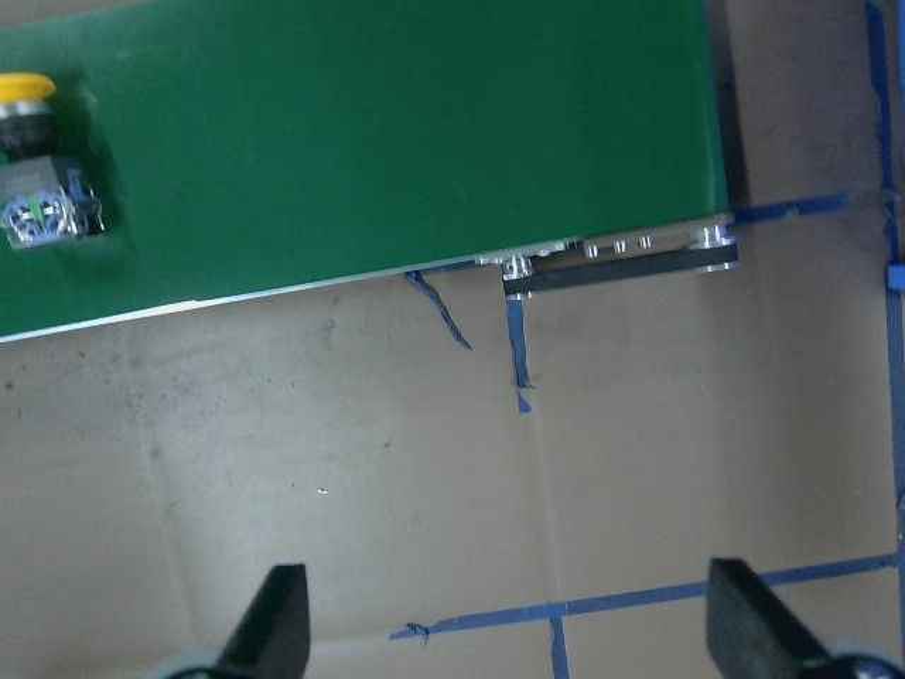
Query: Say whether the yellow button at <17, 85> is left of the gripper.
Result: Yes.
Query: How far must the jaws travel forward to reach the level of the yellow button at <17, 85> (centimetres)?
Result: 17.3 cm along the approach axis.
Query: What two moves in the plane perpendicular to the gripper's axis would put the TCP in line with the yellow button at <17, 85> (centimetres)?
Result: Move 22.4 cm to the left and 16.2 cm up.
